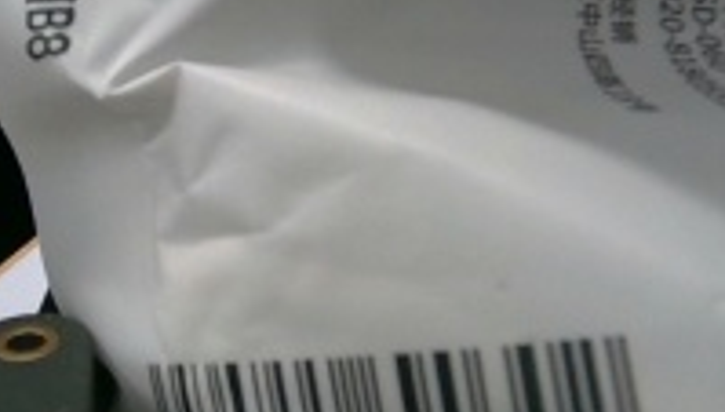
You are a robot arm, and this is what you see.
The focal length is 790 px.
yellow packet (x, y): Not in frame.
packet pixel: x=475, y=184
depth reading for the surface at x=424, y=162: 7 cm.
